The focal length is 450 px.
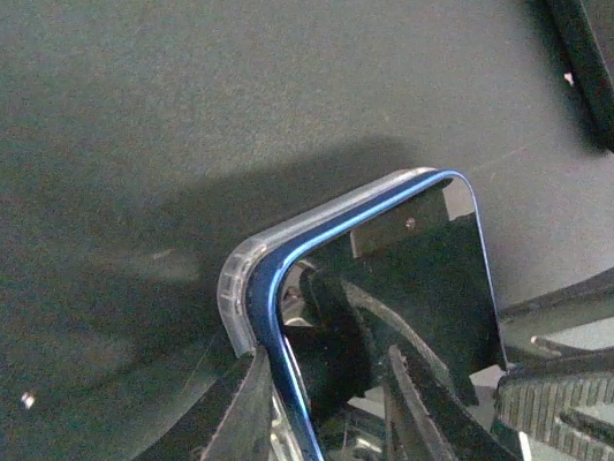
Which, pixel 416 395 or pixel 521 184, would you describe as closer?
pixel 416 395

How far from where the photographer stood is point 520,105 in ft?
0.534

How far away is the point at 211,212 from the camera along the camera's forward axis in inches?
4.11

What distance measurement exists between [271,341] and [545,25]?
0.166 meters

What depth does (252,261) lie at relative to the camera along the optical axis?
0.098 m

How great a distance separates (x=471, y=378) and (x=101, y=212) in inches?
4.15

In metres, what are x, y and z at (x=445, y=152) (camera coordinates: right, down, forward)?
(0.044, -0.025, 0.143)

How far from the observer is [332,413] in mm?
95

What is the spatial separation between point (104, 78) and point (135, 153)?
1.6cm

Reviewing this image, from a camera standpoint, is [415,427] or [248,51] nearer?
[415,427]

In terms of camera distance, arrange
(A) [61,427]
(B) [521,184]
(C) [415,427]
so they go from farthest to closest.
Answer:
1. (B) [521,184]
2. (A) [61,427]
3. (C) [415,427]

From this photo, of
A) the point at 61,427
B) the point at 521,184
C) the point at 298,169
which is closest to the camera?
the point at 61,427

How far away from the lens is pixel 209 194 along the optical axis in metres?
0.104

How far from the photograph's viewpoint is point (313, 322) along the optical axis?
0.094 m

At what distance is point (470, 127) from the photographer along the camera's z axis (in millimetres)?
149

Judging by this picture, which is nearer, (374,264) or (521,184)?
(374,264)

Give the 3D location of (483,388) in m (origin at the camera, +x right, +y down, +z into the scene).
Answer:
(0.052, 0.046, 0.131)

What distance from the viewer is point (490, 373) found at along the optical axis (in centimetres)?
13.2

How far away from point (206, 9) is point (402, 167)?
0.068 meters

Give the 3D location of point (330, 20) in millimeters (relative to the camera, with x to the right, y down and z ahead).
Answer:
(6, -56, 120)

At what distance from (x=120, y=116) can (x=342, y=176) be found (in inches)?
2.24

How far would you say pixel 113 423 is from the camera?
9.5 centimetres

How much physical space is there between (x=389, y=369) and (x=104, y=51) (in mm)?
84
